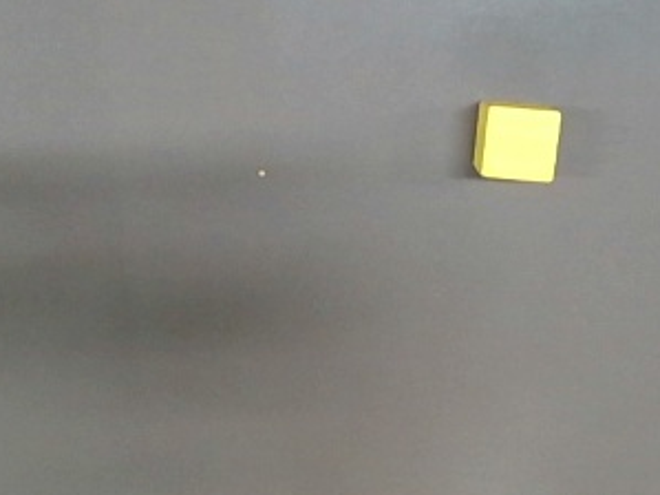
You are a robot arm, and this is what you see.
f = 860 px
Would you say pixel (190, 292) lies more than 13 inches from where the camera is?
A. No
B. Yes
B. Yes
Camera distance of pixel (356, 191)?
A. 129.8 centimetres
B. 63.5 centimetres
B. 63.5 centimetres
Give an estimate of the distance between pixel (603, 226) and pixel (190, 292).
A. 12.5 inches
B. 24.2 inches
A. 12.5 inches
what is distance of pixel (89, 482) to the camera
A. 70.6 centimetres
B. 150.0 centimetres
A. 70.6 centimetres
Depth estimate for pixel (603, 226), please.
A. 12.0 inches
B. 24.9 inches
B. 24.9 inches
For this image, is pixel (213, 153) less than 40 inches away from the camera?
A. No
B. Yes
B. Yes
